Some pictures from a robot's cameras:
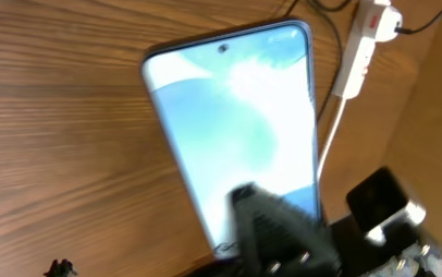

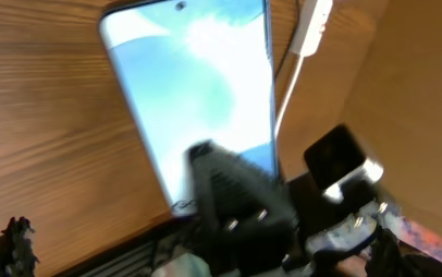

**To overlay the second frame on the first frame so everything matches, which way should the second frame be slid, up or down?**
down

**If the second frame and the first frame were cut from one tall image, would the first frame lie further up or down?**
up

